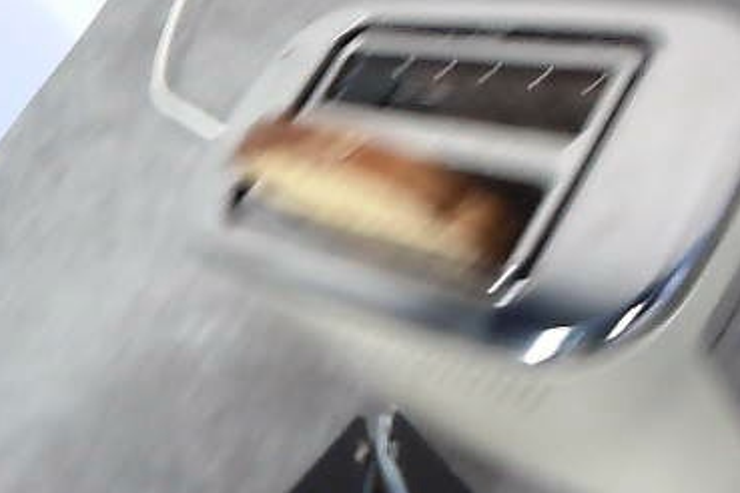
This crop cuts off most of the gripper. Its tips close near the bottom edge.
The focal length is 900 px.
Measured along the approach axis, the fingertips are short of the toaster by 143 mm.
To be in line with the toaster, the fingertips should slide 81 mm to the right.
